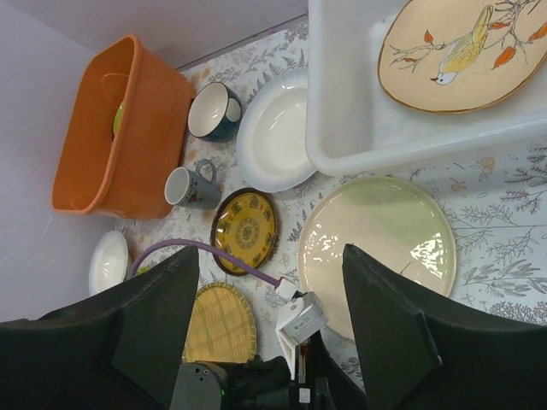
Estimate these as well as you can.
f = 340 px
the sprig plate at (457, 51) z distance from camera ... 0.407 metres
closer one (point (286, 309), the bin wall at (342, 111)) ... point (286, 309)
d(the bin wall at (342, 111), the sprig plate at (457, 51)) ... 0.158 metres
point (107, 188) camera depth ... 0.598 metres
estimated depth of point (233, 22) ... 0.682 metres
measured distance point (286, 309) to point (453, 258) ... 0.193 metres
